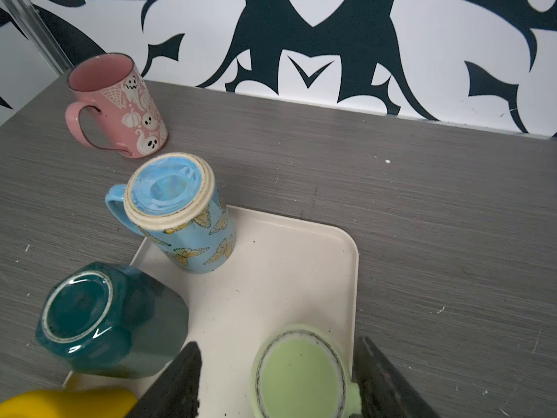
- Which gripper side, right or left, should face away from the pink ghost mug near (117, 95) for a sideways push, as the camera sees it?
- Right
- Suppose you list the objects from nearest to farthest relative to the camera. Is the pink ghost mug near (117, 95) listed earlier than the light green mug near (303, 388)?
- No
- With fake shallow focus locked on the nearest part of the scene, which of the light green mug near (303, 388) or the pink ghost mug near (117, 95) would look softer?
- The pink ghost mug
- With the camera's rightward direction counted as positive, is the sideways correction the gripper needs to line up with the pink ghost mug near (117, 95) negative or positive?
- Negative
